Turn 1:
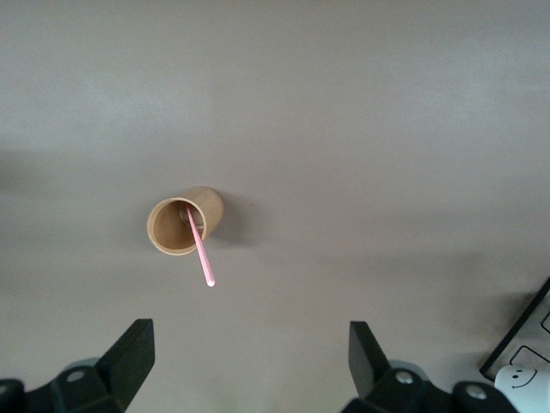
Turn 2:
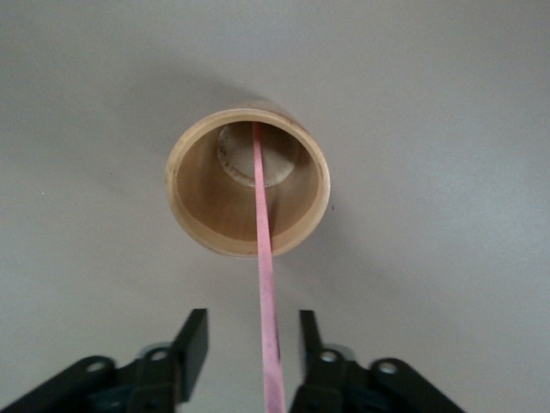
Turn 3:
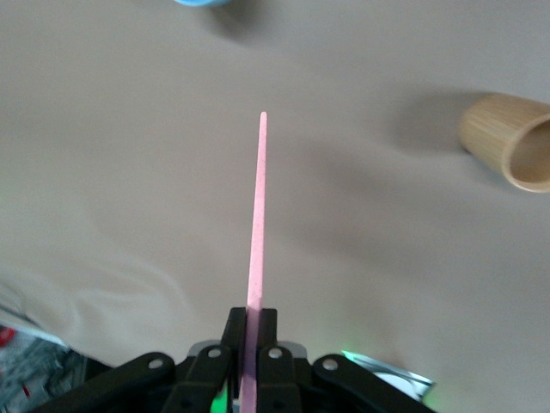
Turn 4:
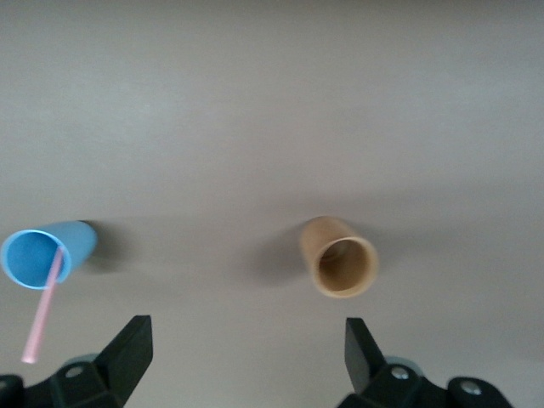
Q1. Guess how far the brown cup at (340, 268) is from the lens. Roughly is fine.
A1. approximately 19 inches

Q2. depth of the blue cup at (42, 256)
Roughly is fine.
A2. approximately 18 inches

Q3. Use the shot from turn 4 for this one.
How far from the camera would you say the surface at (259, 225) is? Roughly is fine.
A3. approximately 21 inches

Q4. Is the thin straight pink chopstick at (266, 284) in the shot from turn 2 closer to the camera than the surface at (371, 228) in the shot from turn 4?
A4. yep

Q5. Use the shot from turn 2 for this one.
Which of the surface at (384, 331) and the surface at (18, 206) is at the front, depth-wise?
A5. the surface at (18, 206)

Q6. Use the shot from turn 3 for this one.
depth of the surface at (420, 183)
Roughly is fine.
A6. approximately 19 inches

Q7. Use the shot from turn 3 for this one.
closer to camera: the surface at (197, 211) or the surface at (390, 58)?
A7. the surface at (390, 58)

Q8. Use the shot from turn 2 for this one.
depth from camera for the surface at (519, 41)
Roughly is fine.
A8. approximately 10 inches

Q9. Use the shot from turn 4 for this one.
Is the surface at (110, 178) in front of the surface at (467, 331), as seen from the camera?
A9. yep

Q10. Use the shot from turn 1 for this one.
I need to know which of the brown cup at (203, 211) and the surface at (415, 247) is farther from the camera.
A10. the surface at (415, 247)

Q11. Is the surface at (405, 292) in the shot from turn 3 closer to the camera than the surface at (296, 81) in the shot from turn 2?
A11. nope

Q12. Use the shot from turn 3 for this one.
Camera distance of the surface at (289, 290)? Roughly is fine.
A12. approximately 23 inches

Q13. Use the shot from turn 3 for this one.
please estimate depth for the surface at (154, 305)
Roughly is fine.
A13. approximately 25 inches

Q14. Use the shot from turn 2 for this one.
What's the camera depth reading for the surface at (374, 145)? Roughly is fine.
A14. approximately 11 inches

